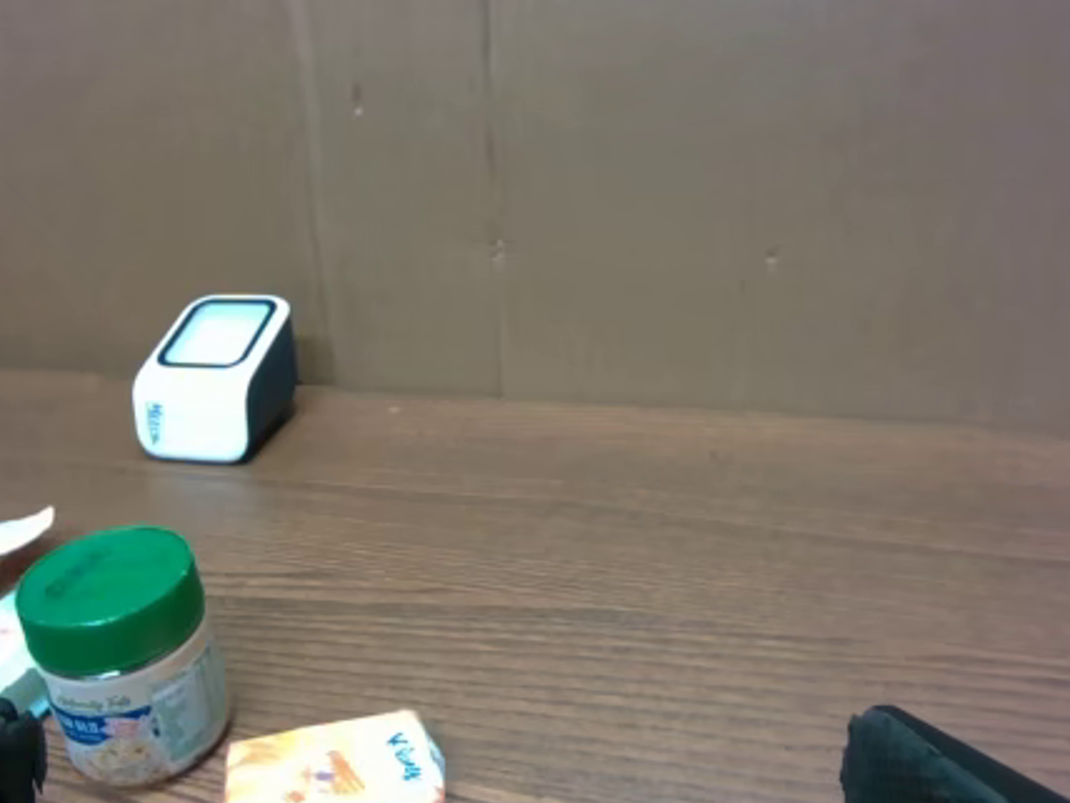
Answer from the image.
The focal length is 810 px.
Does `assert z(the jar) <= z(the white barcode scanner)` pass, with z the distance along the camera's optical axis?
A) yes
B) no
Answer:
A)
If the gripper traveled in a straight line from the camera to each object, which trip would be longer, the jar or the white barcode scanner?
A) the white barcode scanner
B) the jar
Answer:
A)
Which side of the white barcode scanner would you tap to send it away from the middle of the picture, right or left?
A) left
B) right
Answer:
B)
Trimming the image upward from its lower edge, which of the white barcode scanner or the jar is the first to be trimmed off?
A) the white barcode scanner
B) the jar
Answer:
B)
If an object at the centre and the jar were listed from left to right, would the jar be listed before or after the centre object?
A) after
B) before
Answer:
B)
